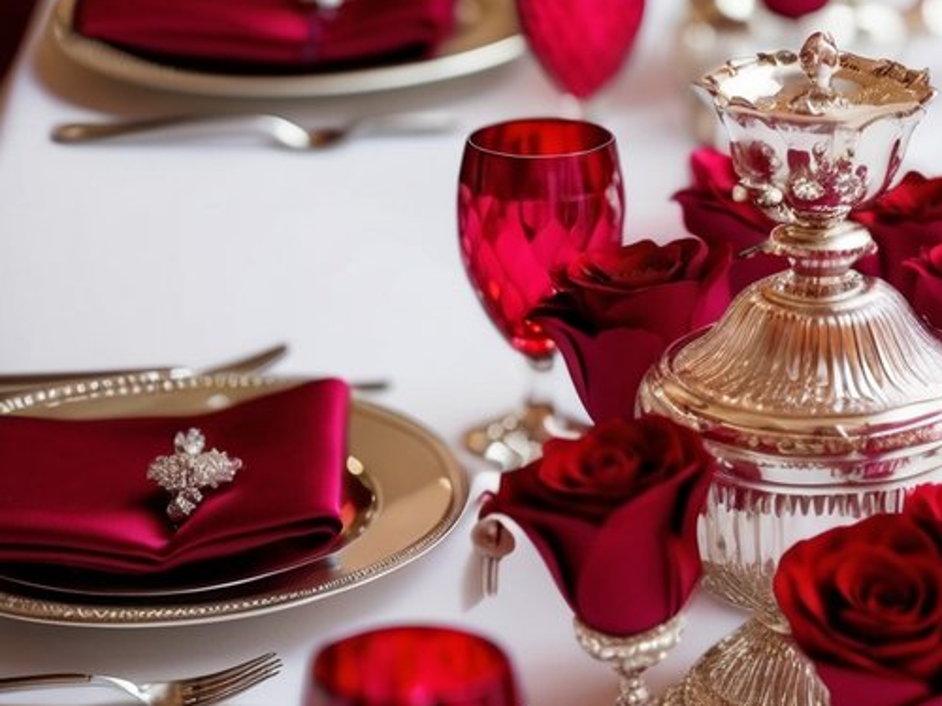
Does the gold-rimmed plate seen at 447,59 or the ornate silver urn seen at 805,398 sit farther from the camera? the gold-rimmed plate
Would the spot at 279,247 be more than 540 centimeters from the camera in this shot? no
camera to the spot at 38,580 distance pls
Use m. 1.930 meters
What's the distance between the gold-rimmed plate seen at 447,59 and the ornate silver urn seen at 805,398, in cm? 71.5 centimeters
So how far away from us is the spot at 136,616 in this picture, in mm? 1899 millimeters
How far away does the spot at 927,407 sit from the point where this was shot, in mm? 1821 millimeters
